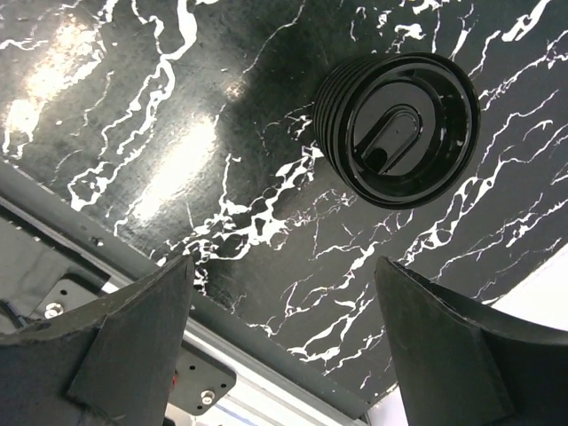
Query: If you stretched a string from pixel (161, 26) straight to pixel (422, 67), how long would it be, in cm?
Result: 18.1 centimeters.
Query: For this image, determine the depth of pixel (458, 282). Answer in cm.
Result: 35.4 centimeters.
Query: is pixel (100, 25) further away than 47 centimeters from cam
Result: No.
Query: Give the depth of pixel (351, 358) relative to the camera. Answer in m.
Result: 0.380 meters.
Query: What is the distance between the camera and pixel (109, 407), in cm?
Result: 7.8 centimeters.
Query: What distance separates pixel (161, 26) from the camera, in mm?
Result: 246 millimeters.
